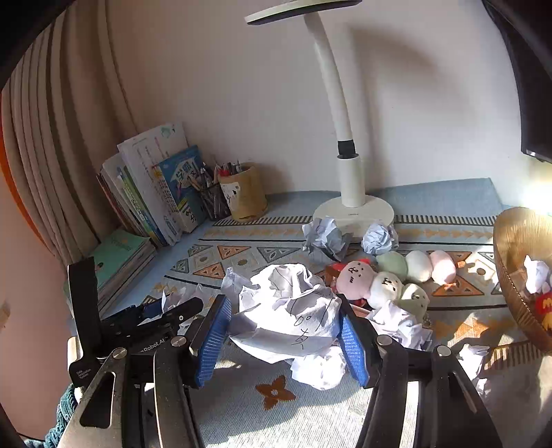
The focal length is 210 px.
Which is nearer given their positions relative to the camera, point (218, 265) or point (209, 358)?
point (209, 358)

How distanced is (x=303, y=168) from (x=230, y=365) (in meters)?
0.42

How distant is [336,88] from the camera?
0.887 ft

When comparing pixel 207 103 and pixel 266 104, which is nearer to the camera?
pixel 266 104

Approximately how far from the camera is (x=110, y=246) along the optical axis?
47.2 cm

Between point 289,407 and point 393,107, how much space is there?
49.1cm

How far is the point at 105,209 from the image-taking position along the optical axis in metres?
0.52

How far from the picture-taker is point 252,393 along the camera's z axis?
18.1 cm

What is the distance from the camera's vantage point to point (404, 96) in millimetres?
275

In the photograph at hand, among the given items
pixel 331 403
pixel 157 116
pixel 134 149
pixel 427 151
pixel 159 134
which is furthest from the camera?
pixel 157 116

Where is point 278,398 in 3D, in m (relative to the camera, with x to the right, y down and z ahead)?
(0.000, 0.154, 0.172)

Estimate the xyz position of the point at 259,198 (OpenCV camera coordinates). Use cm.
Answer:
(-4.2, -10.5, 47.7)

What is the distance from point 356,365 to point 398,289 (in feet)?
0.53

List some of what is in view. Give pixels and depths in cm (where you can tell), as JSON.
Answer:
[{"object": "plush toys", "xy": [386, 276], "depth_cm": 21.0}, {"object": "woven basket", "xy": [511, 241]}]

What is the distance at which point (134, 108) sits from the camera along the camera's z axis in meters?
0.51

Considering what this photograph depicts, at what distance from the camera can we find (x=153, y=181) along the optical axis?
0.44 meters

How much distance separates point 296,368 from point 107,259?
1.747 ft

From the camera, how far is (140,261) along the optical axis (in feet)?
1.47
